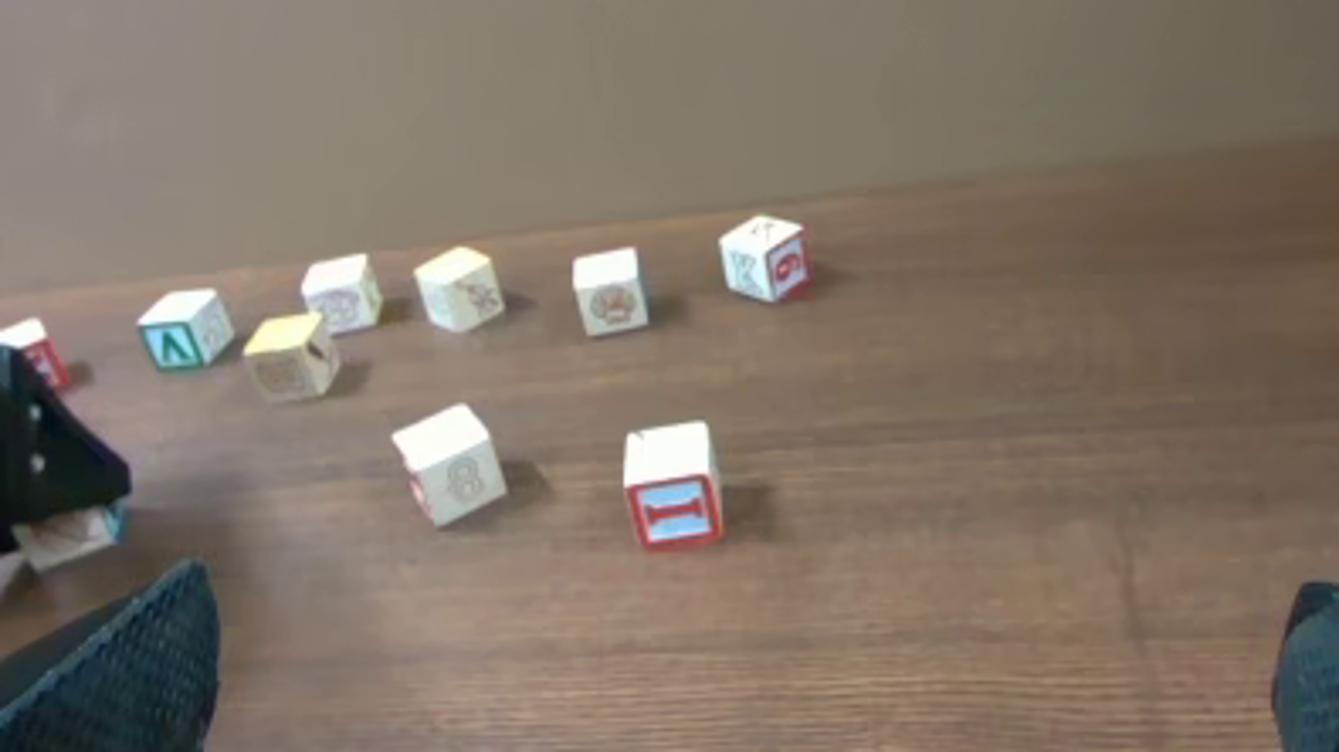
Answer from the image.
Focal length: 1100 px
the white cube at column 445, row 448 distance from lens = 410 mm
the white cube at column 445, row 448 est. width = 30 mm
